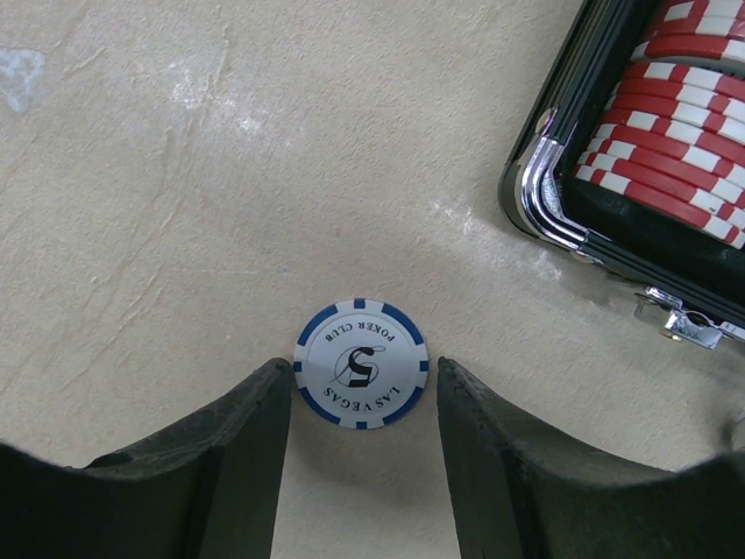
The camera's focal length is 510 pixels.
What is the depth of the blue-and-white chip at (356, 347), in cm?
15.6
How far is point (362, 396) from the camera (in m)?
0.152
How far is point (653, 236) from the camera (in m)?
0.106
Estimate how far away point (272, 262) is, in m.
0.148
